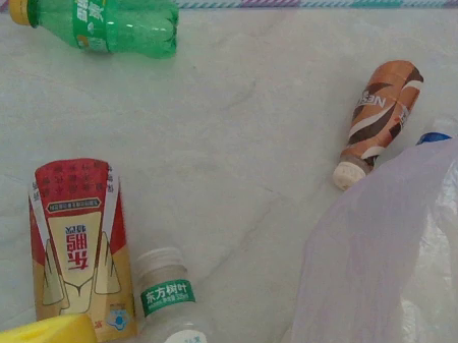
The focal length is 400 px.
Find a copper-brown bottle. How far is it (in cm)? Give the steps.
Position in the image: (381, 117)
Opposite edges: (353, 114), (396, 136)
Size in pixels = √((396 − 353)² + (136 − 114)²) = 48 px
True size ≈ 5.3 cm
Depth = focal length × true size ÷ size in pixels = 400 × 5.3 ÷ 48 = 44.2 cm
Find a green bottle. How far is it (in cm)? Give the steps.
Position in the image: (107, 18)
Opposite edges: (9, 6), (176, 32)
Size in pixels = √((176 − 9)² + (32 − 6)²) = 169 px
True size ≈ 16.1 cm
Depth = focal length × true size ÷ size in pixels = 400 × 16.1 ÷ 169 = 38.1 cm
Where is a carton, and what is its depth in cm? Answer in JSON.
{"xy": [75, 238], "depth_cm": 28.2}
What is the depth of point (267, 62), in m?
0.487
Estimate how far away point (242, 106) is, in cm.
45.0
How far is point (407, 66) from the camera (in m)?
0.447
